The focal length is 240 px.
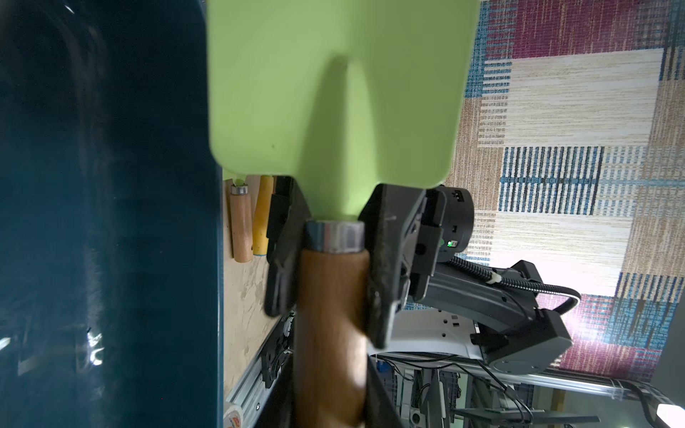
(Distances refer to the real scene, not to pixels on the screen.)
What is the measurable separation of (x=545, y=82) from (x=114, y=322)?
2.636ft

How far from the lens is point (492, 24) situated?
0.543 metres

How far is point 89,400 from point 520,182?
76.1 cm

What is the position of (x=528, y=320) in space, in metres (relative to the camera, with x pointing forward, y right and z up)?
(0.276, 0.227, -0.122)

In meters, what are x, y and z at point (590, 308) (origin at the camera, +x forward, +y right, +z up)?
(0.582, 0.631, -0.230)

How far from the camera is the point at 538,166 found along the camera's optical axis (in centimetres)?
56.5

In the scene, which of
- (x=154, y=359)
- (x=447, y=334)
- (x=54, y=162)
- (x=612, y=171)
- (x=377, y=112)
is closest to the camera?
(x=377, y=112)

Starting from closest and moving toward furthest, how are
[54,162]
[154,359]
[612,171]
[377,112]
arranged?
[377,112]
[54,162]
[154,359]
[612,171]

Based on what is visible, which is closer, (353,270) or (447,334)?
(353,270)

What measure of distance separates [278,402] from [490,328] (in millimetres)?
356

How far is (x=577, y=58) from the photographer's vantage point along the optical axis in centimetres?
52.0

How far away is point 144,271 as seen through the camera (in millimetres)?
149

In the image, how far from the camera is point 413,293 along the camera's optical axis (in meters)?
0.148

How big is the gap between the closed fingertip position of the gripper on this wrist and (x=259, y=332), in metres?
0.313

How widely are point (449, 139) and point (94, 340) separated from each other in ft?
0.693

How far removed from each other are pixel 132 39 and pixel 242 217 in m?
0.169

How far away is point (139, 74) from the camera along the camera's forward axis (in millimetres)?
134

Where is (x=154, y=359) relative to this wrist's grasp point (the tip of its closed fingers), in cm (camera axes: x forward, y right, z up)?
(5.9, -11.5, -4.1)

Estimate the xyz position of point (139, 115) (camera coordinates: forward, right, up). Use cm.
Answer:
(13.8, -11.2, 5.0)

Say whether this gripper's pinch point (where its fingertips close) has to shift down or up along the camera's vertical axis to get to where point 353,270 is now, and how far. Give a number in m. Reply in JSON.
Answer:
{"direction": "up", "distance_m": 0.034}

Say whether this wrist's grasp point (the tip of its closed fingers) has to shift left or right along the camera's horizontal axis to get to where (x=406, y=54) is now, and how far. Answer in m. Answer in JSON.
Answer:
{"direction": "right", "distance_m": 0.017}

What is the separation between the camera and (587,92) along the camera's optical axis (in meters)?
0.526

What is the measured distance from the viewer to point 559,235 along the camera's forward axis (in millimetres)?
577

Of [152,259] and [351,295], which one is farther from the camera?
[152,259]

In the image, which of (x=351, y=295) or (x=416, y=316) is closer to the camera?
(x=351, y=295)

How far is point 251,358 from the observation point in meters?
0.339
